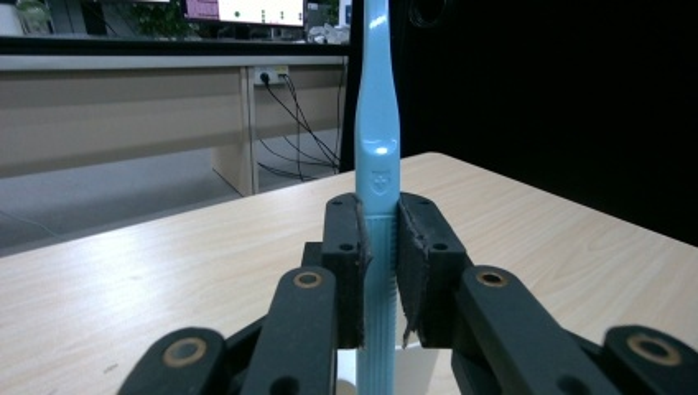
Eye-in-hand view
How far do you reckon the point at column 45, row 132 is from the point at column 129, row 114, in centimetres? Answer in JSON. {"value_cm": 25.4}
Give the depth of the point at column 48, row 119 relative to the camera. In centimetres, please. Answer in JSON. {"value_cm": 116.2}
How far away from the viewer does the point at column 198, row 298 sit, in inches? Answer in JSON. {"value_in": 12.6}
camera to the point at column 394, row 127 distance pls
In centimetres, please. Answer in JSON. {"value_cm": 9.4}
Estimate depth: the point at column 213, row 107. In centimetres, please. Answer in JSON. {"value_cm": 149.1}
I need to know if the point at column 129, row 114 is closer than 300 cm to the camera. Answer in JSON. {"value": true}
